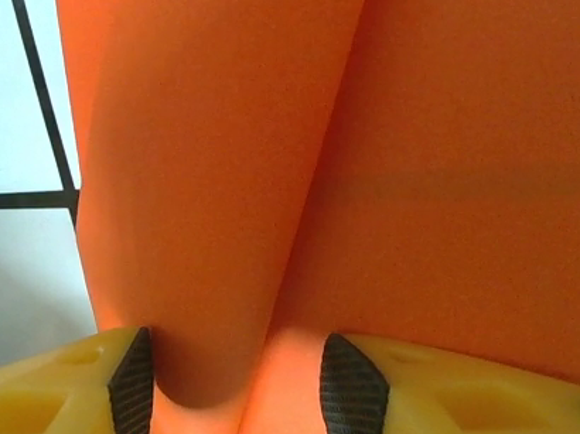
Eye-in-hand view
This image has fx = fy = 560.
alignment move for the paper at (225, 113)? 0.004 m left, then 0.044 m up
